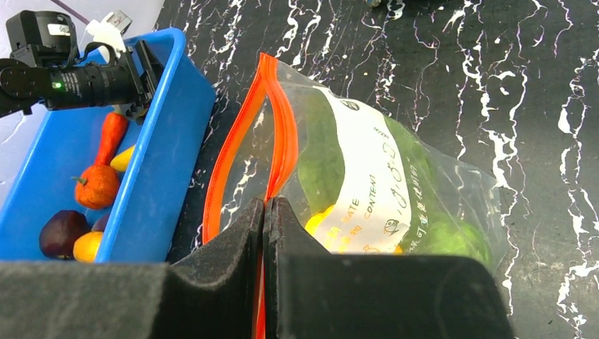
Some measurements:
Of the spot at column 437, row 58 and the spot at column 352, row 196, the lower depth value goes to the spot at column 352, row 196.
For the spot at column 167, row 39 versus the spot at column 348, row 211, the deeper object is the spot at column 167, row 39.
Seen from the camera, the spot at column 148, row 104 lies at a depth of fifty centimetres.
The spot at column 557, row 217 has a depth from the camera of thirty-two centimetres.
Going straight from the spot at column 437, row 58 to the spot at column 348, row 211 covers thirty-three centimetres.
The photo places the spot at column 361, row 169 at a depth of nineteen centimetres.
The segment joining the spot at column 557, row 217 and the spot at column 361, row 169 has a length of twenty-five centimetres.
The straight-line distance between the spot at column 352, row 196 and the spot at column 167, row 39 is forty-five centimetres.
